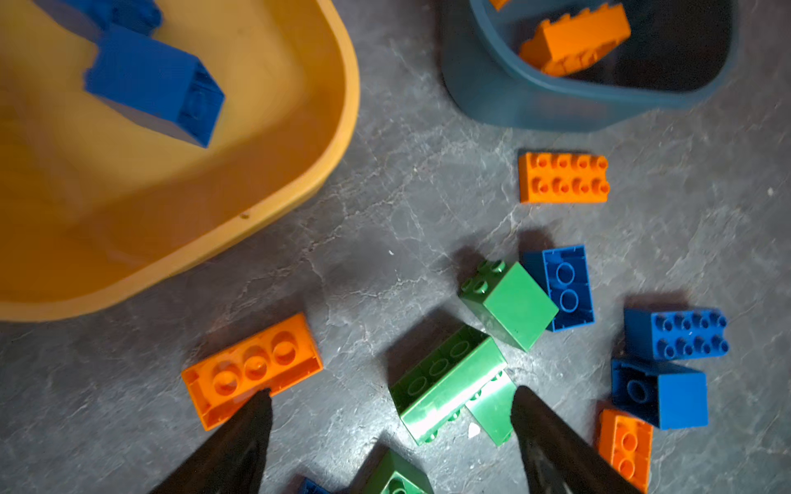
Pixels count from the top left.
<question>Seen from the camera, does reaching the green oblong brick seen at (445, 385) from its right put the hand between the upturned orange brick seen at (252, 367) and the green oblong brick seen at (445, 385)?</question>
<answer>No</answer>
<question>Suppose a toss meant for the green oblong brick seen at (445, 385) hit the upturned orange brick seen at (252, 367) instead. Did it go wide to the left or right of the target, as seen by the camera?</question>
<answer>Left</answer>
